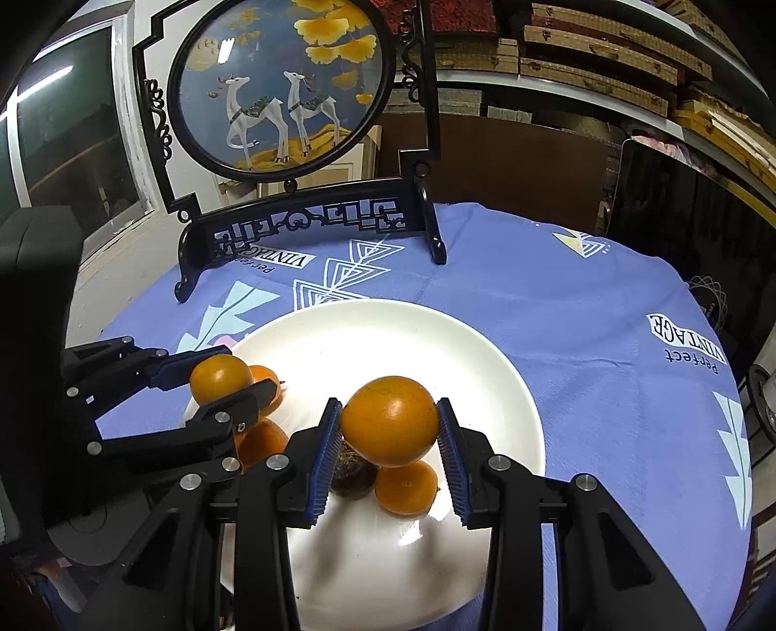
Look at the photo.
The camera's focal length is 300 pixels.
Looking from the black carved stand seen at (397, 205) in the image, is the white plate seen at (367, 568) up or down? Down
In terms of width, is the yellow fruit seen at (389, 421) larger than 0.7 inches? Yes
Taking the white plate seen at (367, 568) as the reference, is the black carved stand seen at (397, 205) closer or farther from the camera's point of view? Farther
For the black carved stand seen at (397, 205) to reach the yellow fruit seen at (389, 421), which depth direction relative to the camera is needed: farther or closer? Closer
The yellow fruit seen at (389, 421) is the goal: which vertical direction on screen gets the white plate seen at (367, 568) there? Up
